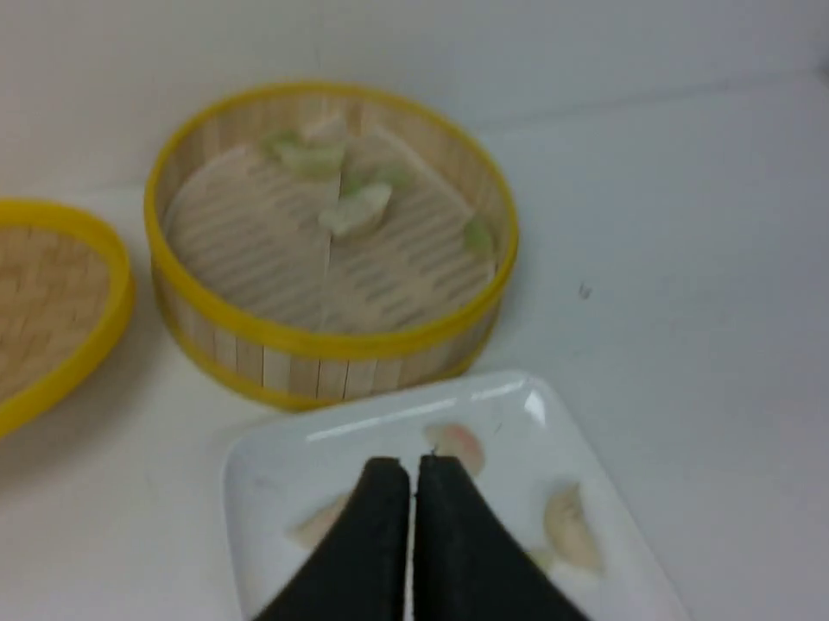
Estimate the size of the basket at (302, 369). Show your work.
True size ≈ 26.3 cm
Edge pixels: (153, 274), (513, 202)
Apparent size = √((513 − 153)² + (274 − 202)²) = 367 px
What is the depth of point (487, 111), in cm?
72.6
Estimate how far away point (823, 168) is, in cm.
84.0
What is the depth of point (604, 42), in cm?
72.3
